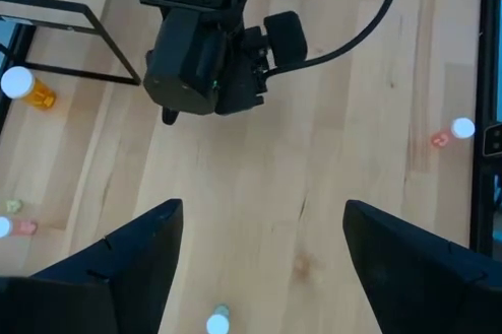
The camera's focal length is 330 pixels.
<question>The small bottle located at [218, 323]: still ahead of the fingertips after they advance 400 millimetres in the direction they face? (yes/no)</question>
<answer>no</answer>
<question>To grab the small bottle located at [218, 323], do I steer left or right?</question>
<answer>left</answer>
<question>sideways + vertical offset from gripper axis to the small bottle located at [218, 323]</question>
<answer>25 millimetres to the left; 252 millimetres down</answer>
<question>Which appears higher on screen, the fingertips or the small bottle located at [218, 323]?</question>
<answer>the fingertips</answer>
